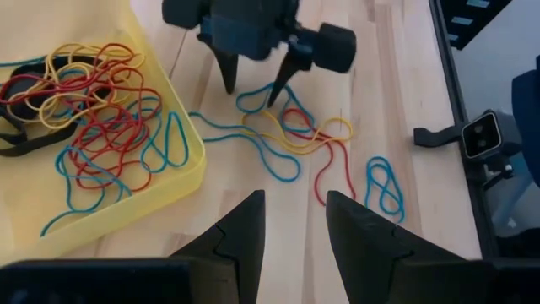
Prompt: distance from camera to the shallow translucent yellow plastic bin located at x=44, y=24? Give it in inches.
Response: 13.2

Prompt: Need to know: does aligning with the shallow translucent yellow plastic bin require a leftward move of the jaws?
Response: yes

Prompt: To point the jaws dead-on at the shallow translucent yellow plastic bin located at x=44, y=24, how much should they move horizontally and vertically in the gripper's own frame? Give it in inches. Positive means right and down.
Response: [-11.6, -3.6]

